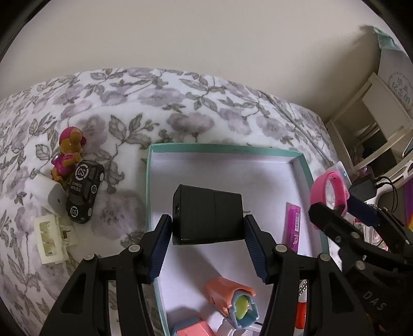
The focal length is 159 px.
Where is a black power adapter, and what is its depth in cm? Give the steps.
Location: (206, 216)
Edge pixels: (208, 188), (208, 243)
Size in pixels = 243 - 188 = 55 px
Actual size ≈ 3.8 cm
Depth = focal length · actual size / size in pixels = 159 · 3.8 / 55 = 11.0 cm
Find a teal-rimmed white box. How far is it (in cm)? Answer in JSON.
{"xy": [148, 181], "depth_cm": 15.1}
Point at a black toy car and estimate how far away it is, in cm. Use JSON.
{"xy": [85, 190], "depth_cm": 13.0}
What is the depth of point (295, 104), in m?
0.377
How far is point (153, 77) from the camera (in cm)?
25.5
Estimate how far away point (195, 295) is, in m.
0.133
